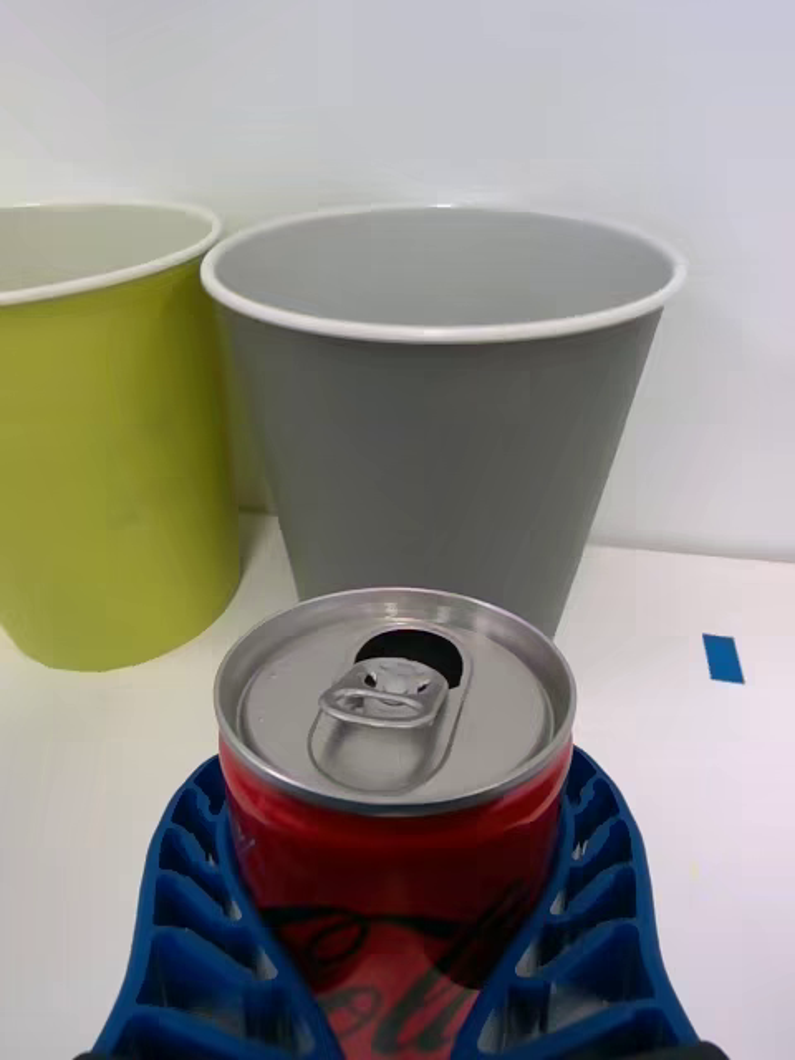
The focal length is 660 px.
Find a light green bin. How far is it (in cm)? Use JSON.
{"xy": [100, 431], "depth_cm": 30.0}
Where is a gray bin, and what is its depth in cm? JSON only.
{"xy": [439, 431], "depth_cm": 24.0}
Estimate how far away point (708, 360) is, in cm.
39.4
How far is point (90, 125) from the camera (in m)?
0.37
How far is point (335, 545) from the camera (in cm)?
29.8
